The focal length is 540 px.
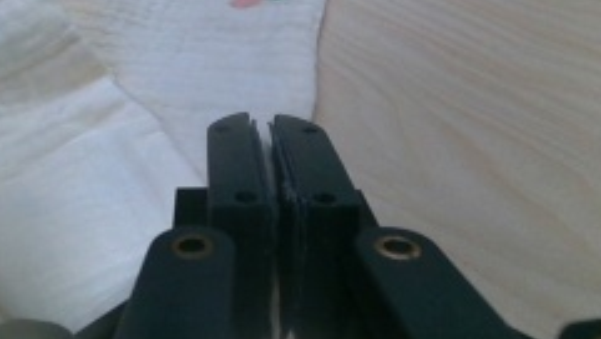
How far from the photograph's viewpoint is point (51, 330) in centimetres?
5.6

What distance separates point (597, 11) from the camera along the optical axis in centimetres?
21.7

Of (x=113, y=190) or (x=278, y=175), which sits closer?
(x=278, y=175)

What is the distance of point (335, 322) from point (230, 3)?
0.18 metres

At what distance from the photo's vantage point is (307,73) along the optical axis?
20.2 centimetres

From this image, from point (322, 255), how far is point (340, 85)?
0.422ft

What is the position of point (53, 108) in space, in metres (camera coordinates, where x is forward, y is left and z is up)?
(0.184, 0.089, 0.022)

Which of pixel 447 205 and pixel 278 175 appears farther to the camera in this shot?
pixel 447 205

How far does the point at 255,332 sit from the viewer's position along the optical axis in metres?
0.08

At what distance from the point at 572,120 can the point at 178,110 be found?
13.2 centimetres

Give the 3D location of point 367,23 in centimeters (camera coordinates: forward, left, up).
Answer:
(21.7, -2.6, 5.8)

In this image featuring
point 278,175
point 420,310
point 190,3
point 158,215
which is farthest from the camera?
point 190,3

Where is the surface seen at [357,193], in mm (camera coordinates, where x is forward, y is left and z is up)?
(83, -8, -3)

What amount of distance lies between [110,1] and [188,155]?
3.85 inches

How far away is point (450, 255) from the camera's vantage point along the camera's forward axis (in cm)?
16.5

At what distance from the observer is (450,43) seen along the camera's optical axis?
0.689 ft

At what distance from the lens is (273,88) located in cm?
19.9

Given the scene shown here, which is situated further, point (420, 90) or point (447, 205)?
point (420, 90)

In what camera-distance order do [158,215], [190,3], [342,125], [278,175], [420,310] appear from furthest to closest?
1. [190,3]
2. [342,125]
3. [158,215]
4. [278,175]
5. [420,310]

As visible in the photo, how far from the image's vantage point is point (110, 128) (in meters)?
0.18

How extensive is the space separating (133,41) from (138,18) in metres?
0.01

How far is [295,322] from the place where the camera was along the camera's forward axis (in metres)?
0.08

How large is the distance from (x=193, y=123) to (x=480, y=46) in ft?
0.36
